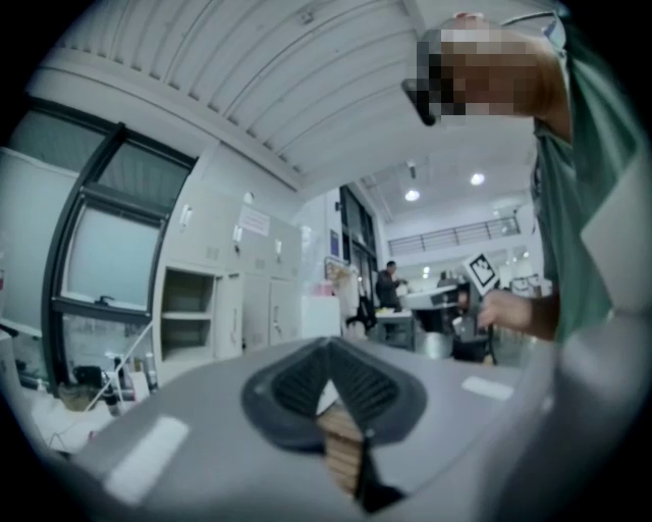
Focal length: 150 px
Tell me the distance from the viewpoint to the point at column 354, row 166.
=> 152 cm
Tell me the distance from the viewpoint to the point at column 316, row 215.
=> 230 cm
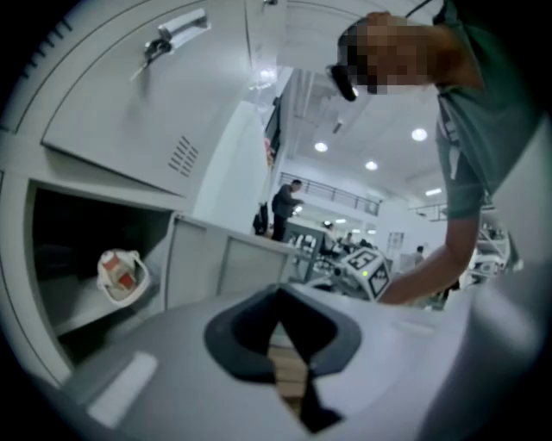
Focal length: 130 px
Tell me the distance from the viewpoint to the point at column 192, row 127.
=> 18 cm
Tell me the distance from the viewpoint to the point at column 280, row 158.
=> 561 cm
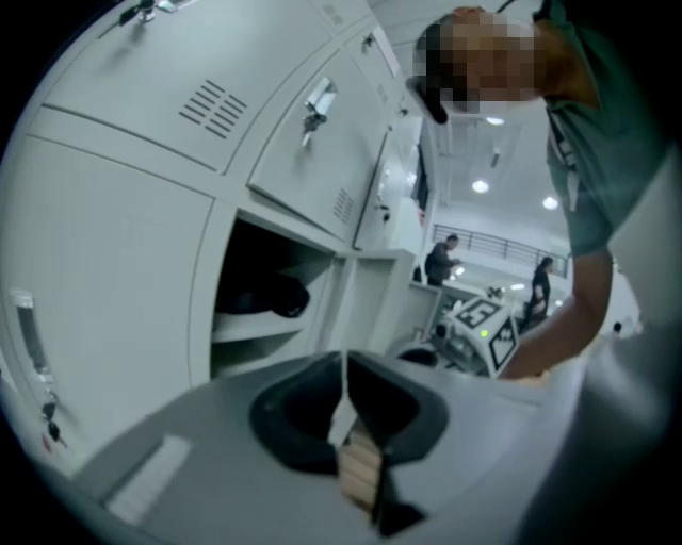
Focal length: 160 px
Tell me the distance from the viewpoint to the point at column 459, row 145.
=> 316 cm
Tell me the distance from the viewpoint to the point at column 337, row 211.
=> 33 cm
